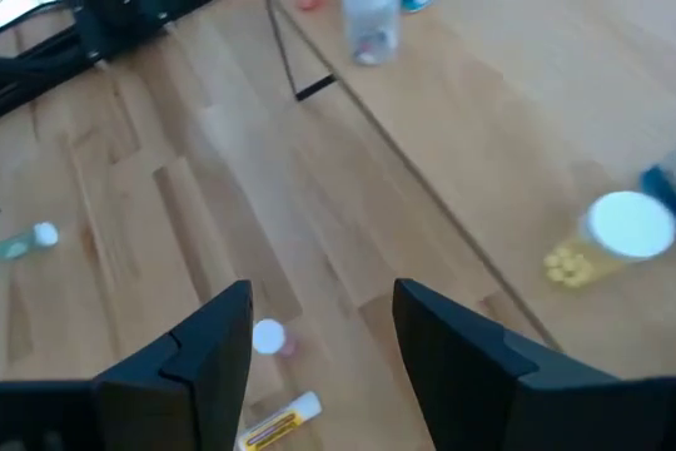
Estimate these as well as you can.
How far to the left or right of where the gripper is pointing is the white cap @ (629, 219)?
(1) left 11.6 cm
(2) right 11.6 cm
2
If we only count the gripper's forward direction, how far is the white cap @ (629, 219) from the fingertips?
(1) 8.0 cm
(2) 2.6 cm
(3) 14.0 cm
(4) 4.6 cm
4
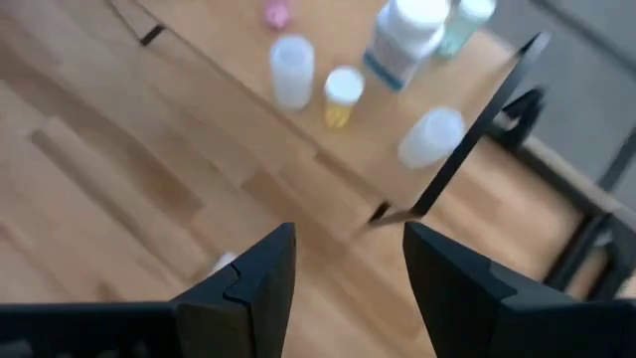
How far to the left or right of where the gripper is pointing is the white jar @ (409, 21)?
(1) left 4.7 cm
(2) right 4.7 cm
2
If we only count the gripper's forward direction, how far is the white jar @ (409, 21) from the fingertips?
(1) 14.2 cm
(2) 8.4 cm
1
